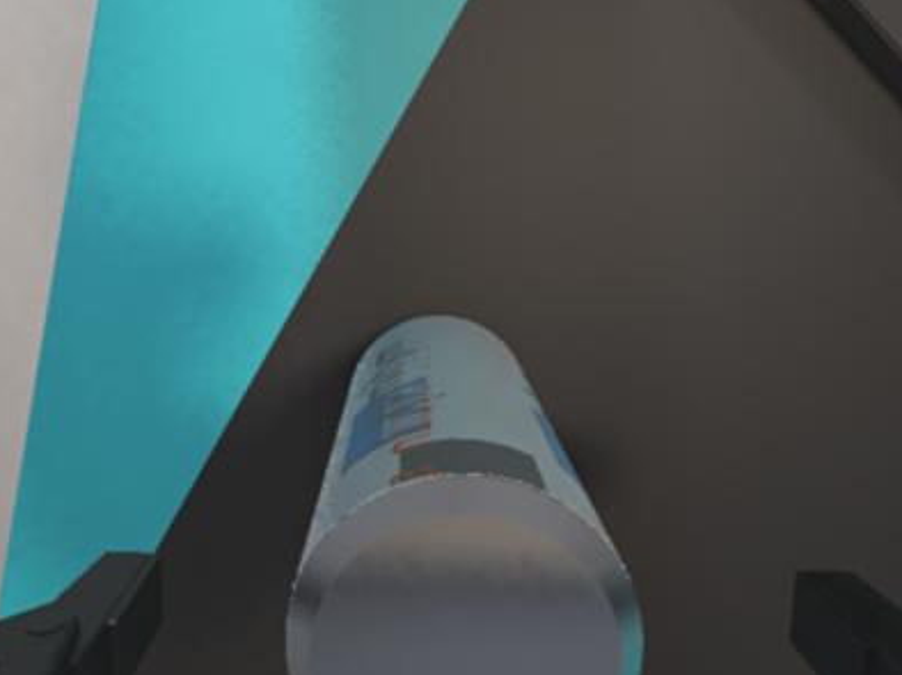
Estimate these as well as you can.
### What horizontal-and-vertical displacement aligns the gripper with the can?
About 0.003 metres to the left and 0.009 metres up.

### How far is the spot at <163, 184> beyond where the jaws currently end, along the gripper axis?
Still 0.122 metres.

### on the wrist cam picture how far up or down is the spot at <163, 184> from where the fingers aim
It's 0.061 metres up.

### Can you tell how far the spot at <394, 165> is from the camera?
Close to 0.240 metres.

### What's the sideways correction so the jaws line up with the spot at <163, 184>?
0.085 metres to the left or so.

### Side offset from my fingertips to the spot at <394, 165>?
My estimate is 0.016 metres to the left.

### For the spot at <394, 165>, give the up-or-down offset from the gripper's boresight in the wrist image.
0.066 metres up in the wrist view.

